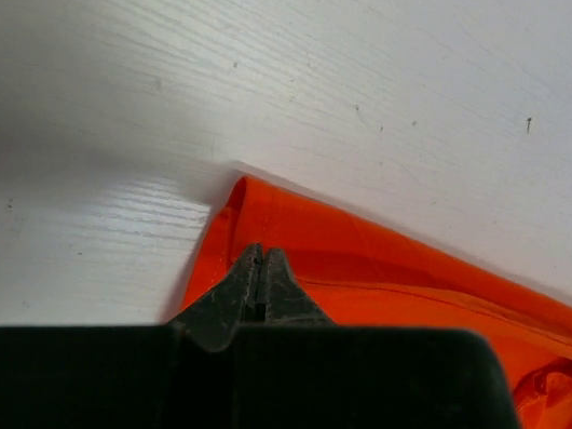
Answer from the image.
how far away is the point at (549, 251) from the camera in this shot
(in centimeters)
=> 32.9 centimeters
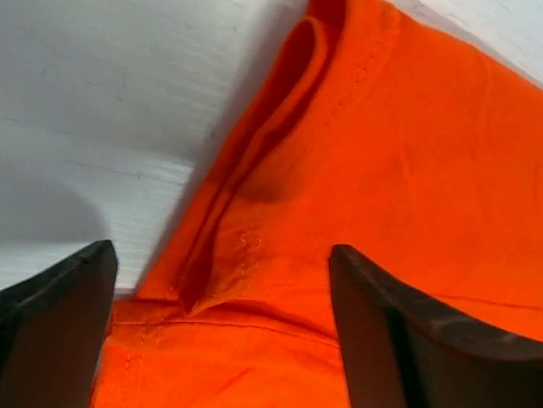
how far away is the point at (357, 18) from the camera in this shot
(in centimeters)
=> 12.3 centimeters
